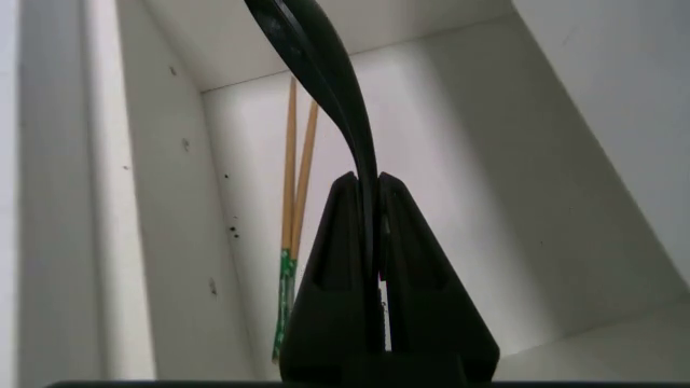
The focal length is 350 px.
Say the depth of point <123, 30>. About 19 cm
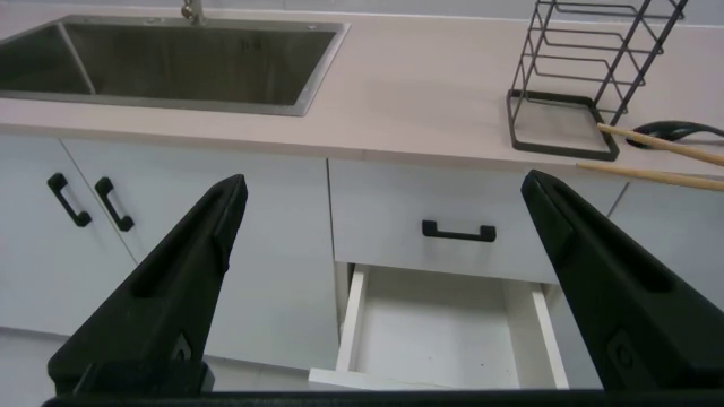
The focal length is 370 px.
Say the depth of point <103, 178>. About 53 cm
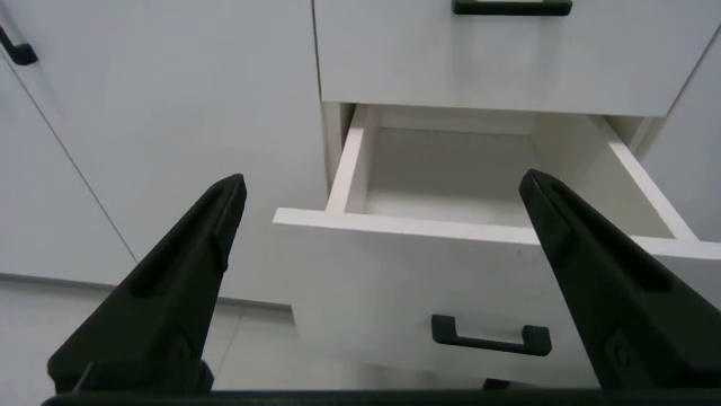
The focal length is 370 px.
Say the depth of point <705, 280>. About 27 cm
